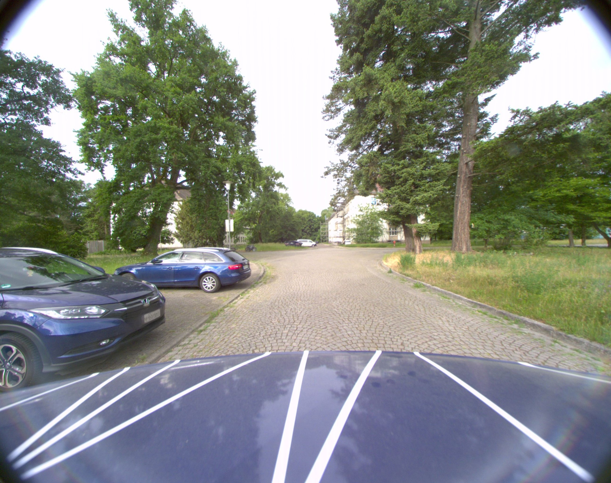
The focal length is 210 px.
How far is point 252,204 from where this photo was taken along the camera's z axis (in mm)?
55504

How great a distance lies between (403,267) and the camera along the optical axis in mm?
9839

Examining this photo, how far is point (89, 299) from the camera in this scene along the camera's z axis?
117 inches

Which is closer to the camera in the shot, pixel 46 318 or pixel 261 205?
pixel 46 318

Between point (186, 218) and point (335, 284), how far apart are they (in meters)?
43.2

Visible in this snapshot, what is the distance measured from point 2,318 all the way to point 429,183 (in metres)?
16.8

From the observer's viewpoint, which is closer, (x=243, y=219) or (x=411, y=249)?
(x=411, y=249)

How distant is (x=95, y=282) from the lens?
12.4 feet

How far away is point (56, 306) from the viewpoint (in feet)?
8.69

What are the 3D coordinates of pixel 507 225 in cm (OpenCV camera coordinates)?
(1103, -100, 1181)

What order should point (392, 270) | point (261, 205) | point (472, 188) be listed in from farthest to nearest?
point (261, 205), point (472, 188), point (392, 270)

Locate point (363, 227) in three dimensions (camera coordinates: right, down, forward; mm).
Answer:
(11222, -3298, 42585)

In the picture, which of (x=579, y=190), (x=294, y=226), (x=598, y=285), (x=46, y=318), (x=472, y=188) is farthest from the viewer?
(x=294, y=226)

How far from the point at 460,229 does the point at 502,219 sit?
6.84ft

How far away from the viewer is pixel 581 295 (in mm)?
4645

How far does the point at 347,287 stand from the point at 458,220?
10659 millimetres

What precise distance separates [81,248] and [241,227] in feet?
113

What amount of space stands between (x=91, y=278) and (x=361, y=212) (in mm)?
48611

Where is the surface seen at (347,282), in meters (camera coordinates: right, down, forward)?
(1.66, 1.54, 8.66)

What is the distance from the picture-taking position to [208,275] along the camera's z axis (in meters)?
6.77

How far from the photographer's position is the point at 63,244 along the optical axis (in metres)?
20.0

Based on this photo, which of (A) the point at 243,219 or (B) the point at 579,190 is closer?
(B) the point at 579,190

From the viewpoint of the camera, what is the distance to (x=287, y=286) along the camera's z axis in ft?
27.1
